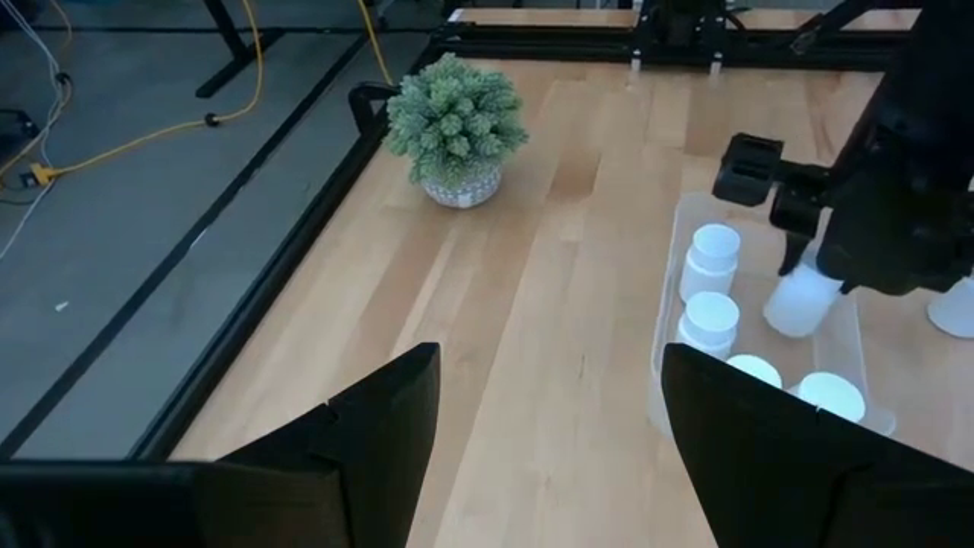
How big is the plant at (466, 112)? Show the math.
Physical span ≈ 14.0 cm
Edge pixels: (395, 153), (512, 87)
Span in pixels = √((512 - 395)² + (153 - 87)²) = 134 px
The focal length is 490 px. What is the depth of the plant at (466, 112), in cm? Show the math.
Distance from the camera = focal length × physical span / span in pixels = 490 × 14.0 / 134 = 51.2 cm
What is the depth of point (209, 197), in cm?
225.3
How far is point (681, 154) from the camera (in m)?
0.595
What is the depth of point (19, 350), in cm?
175.4
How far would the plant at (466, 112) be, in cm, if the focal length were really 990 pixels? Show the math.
Distance from the camera = focal length × physical span / span in pixels = 990 × 14.0 / 134 = 103.4 cm
